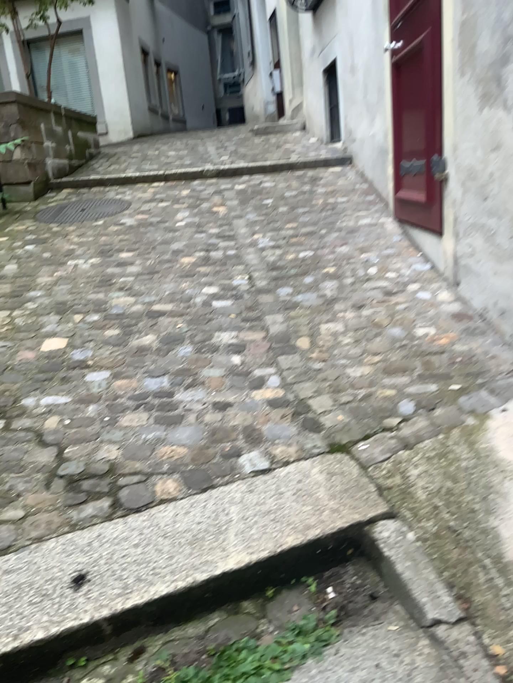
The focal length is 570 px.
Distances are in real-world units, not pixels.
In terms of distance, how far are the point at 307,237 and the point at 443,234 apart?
1.27m

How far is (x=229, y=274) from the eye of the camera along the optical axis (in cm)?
314

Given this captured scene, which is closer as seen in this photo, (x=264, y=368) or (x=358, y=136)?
(x=264, y=368)

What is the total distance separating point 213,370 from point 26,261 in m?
1.85

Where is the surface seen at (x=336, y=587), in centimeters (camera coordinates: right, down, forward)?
(20, 62, 140)

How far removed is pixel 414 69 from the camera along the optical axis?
8.91ft

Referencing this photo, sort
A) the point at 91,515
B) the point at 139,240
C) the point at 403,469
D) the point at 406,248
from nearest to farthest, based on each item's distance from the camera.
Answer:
the point at 91,515
the point at 403,469
the point at 406,248
the point at 139,240

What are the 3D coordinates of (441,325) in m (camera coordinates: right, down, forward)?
(0.77, -0.04, 2.34)

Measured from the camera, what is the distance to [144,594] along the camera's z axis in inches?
49.9

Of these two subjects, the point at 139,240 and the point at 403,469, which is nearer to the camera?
the point at 403,469

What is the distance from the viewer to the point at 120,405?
205 cm

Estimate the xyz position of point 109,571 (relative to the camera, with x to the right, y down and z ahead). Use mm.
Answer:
(-344, 560, 1338)

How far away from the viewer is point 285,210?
4.24 metres

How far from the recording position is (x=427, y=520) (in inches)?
58.4

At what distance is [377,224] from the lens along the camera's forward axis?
371 cm

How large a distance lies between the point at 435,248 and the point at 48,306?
1905 millimetres

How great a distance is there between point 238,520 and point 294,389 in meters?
0.70

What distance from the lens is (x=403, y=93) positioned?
292 centimetres

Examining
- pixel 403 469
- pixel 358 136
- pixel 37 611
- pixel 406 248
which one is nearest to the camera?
pixel 37 611

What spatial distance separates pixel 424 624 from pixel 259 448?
727 mm

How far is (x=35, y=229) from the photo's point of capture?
13.8 ft

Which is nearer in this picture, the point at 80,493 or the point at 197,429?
the point at 80,493

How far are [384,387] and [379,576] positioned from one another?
31.5 inches
